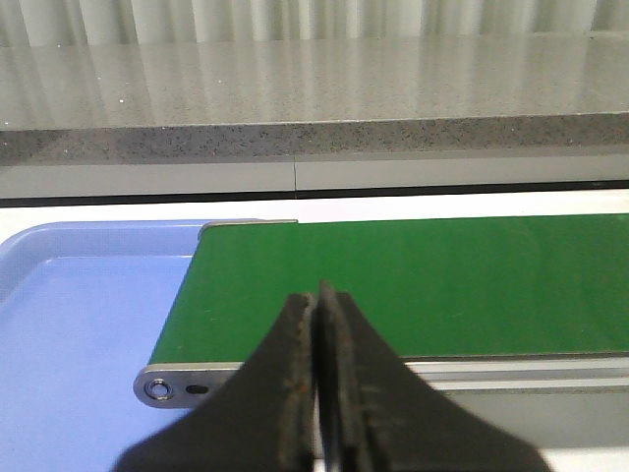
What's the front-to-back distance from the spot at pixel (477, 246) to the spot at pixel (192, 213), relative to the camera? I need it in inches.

Around 8.4 inches

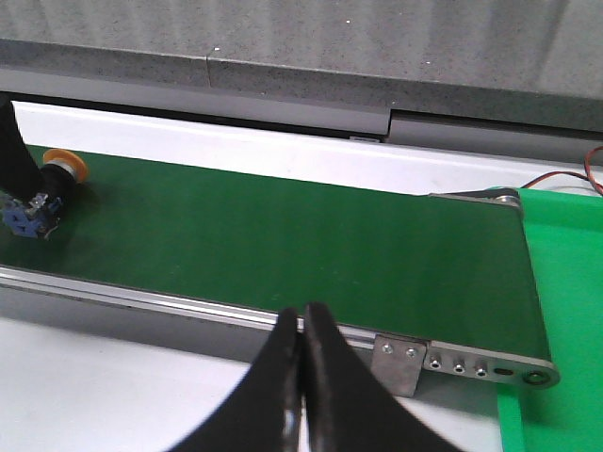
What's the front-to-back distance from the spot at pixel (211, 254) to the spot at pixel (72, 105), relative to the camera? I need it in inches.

Around 11.8 inches

